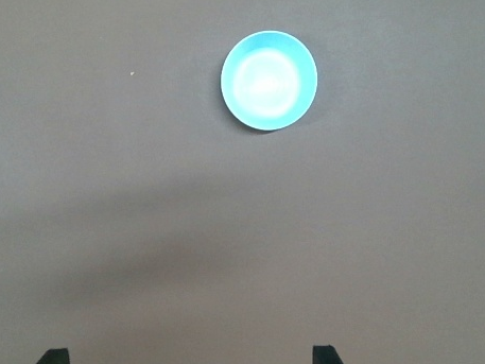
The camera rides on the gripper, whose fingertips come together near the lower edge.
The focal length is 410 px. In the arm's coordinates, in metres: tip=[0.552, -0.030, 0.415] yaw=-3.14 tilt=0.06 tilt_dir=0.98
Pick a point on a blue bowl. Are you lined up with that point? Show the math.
Blue bowl: at (270, 74)
Where the gripper would land: (219, 197)
Offset right in the image ≈ 0.068 m
Offset up in the image ≈ 0.163 m
Image right, in the arm's axes = (cos(yaw), sin(yaw)) = (cos(-3.14), sin(-3.14)) = (-1.000, -0.002)
Image up, in the arm's axes = (-sin(yaw), cos(yaw)) = (0.002, -1.000)
Move = offset right * image right + offset up * image up = 0.068 * (-1.000, -0.002) + 0.163 * (0.002, -1.000) = (-0.068, -0.163) m
Target = tip + move = (0.552, -0.030) + (-0.068, -0.163) = (0.484, -0.193) m
Distance to move = sqrt((-0.068)^2 + (-0.163)^2) = 0.177 m
Lined up (within 0.02 m)? 0.177 >= 0.02, so no
